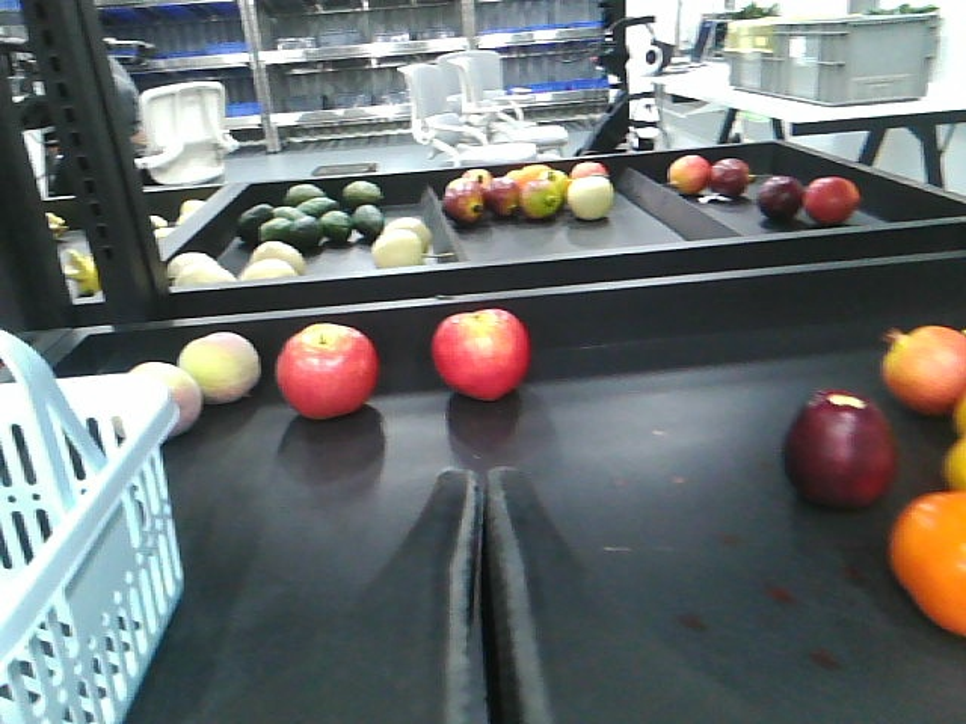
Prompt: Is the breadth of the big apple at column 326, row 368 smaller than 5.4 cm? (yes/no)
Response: no

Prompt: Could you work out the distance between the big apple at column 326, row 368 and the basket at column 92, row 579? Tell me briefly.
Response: The distance is about 34.4 cm.

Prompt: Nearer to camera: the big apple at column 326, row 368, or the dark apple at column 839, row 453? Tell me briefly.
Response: The dark apple, I think.

